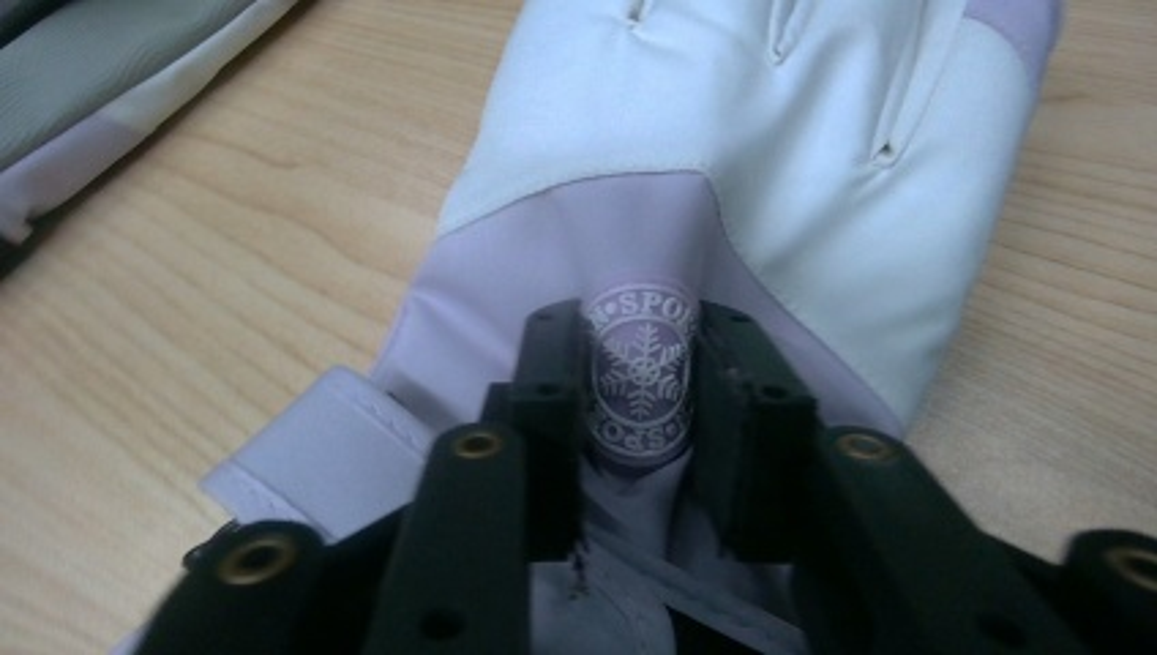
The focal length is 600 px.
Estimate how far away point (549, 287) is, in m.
0.098
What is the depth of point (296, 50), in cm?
19.9
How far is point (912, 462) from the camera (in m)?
0.066
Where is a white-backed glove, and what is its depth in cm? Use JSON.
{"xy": [746, 156], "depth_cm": 9.0}
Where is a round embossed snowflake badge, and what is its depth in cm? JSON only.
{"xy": [639, 315], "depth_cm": 8.7}
